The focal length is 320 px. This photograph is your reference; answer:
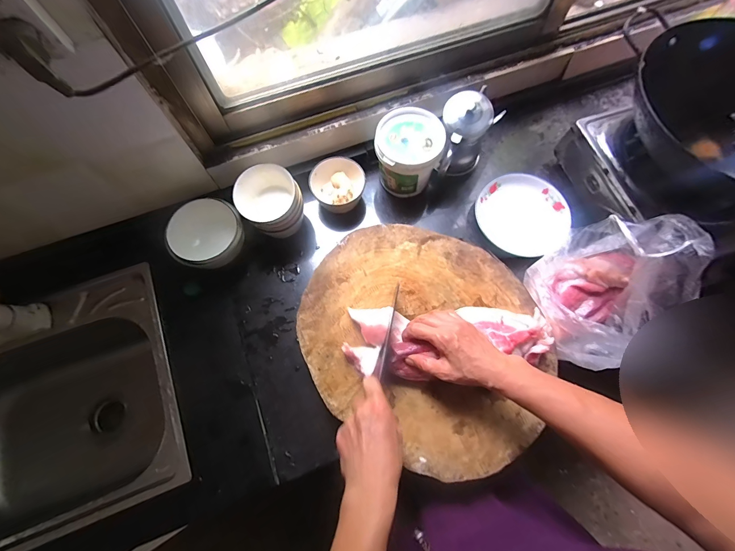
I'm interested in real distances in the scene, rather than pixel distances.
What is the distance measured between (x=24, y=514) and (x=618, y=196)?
1370mm

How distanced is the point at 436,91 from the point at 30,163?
69.8 centimetres

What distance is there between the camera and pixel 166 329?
602 mm

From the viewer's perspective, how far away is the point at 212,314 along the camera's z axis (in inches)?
24.27

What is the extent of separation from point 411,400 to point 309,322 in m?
0.20

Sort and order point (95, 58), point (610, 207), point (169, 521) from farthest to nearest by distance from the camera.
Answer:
point (169, 521) → point (610, 207) → point (95, 58)

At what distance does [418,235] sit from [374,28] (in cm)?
49.4

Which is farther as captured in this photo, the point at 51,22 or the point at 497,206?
the point at 497,206

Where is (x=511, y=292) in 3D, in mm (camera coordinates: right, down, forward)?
(245, 29, 544)

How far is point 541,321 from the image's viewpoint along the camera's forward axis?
0.47 meters

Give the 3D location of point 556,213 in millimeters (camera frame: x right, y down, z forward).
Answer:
(387, -127, 652)

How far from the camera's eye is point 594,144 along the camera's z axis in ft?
1.96

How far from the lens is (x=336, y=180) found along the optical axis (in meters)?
0.65

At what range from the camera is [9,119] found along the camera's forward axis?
0.45 metres

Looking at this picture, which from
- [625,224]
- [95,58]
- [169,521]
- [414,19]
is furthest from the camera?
[169,521]

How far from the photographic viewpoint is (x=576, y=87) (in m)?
0.73

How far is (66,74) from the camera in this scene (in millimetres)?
349

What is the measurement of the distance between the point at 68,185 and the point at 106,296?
207mm

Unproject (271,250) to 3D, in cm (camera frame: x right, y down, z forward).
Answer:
(-19.1, -4.9, 63.6)

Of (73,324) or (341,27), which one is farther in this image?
(341,27)

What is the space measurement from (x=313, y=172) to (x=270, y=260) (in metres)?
0.19

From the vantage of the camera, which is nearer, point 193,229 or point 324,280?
point 324,280

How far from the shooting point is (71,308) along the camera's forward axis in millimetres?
603
